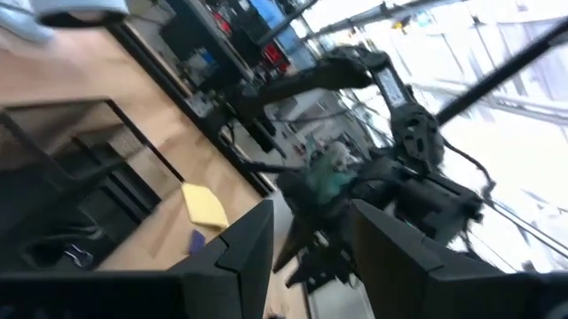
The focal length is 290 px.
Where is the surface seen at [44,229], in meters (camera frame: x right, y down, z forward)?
(-0.193, 0.054, 0.226)

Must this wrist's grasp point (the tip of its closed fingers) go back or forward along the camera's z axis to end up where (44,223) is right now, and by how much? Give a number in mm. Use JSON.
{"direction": "forward", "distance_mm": 119}

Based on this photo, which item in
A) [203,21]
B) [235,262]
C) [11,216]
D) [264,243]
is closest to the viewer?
[235,262]

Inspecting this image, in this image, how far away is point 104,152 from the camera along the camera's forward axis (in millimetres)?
322

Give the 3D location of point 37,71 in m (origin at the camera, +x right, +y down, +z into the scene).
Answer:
(-0.273, -0.099, 0.312)

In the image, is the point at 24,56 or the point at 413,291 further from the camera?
the point at 24,56

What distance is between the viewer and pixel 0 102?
0.851ft

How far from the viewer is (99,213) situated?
274 millimetres

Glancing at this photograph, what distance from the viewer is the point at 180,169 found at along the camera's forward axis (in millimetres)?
431

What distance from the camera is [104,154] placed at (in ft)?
1.051

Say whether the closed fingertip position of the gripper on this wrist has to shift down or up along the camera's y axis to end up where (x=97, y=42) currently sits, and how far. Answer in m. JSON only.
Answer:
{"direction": "up", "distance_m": 0.204}

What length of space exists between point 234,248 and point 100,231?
0.258 metres

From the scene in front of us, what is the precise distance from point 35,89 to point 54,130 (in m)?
0.053

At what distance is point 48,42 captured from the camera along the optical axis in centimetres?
34.8

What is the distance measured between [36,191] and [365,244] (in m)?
0.276

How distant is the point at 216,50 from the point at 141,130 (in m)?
0.454

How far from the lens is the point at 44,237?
0.224m

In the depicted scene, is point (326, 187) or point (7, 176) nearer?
point (7, 176)

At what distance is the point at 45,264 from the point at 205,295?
0.248 meters

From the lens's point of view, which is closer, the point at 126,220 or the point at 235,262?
the point at 235,262

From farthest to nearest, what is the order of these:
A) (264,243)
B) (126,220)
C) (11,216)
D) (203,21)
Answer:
(203,21) > (126,220) > (11,216) > (264,243)

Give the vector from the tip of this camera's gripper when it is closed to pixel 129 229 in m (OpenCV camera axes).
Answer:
(-0.172, 0.051, 0.184)

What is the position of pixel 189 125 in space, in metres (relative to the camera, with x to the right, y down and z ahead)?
(-0.186, -0.070, 0.551)

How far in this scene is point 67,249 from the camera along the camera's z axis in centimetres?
23.2

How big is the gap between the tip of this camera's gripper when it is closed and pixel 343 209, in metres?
0.244

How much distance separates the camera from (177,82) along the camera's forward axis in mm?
582
